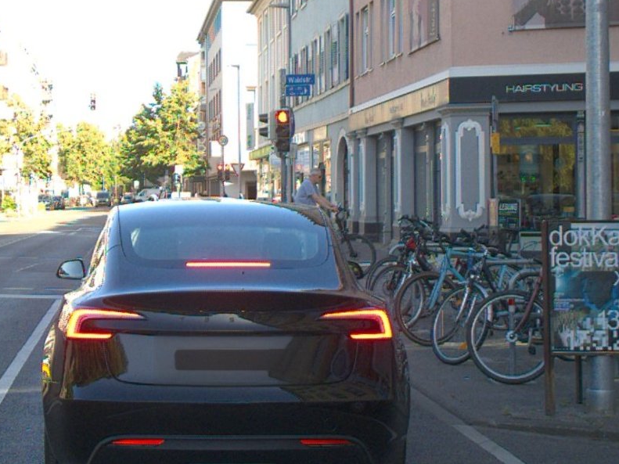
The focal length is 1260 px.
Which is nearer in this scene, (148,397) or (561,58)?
(148,397)

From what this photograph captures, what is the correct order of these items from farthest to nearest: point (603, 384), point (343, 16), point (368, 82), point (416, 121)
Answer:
point (343, 16), point (368, 82), point (416, 121), point (603, 384)

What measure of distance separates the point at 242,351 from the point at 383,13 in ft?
99.9

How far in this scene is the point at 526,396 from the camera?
377 inches

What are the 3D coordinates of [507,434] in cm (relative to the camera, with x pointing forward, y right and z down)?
(814, 123, 121)

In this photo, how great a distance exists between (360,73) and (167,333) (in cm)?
3399

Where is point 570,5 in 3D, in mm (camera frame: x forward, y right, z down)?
(27165, 5464, -4552)

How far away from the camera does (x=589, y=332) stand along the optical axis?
881 cm

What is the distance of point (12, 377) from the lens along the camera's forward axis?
404 inches

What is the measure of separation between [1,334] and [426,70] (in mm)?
18650

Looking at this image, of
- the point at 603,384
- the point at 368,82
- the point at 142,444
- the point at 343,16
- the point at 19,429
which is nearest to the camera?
the point at 142,444

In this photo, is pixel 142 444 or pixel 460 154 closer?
pixel 142 444

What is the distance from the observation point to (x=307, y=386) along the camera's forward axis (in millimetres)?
5782

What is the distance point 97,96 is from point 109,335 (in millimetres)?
59306

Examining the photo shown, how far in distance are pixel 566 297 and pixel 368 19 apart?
99.3 feet

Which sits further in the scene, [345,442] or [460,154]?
[460,154]

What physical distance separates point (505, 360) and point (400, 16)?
22.7 m

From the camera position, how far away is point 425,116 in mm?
30555

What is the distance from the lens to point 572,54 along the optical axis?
27.2 meters

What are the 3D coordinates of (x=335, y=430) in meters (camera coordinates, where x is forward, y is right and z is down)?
(5.74, 0.11, 0.85)

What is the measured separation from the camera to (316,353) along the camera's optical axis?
582 centimetres

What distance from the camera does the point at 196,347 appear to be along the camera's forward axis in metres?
5.74

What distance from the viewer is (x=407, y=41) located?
32181 millimetres
